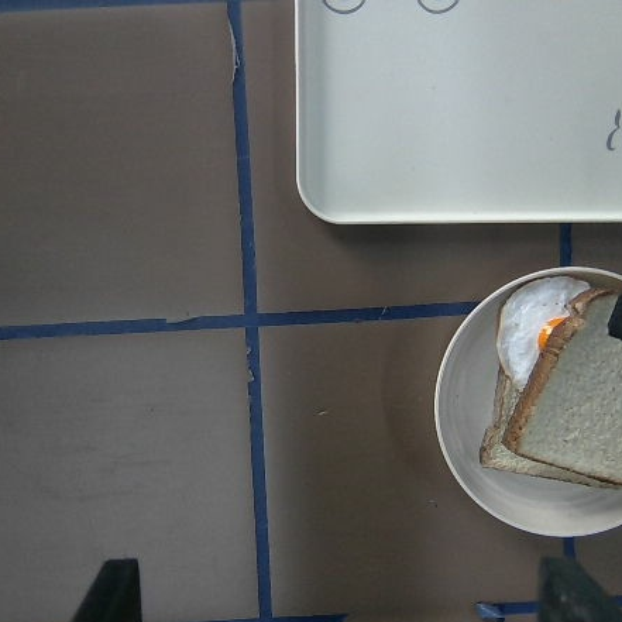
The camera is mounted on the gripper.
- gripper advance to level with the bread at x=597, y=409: 31 cm
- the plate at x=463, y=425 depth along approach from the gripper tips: 33 cm
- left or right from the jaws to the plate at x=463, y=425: Right
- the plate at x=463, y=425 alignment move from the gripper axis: Right 12 cm, down 4 cm
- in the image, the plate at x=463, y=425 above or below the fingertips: Above
